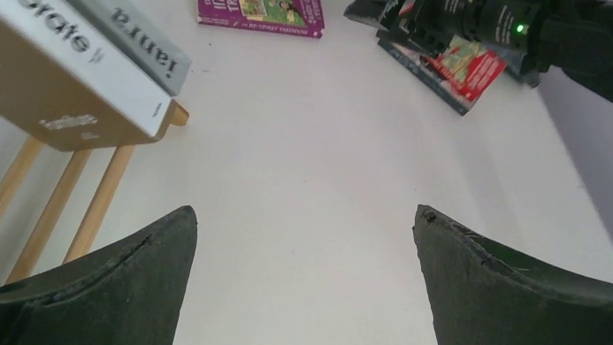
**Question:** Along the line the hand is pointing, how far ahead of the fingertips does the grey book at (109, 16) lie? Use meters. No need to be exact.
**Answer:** Still 0.19 m.

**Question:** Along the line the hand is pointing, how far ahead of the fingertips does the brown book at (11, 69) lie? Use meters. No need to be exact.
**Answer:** Still 0.15 m.

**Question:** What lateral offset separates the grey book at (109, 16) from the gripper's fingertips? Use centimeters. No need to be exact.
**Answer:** 15 cm to the left, approximately.

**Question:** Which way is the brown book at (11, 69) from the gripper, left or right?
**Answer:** The answer is left.

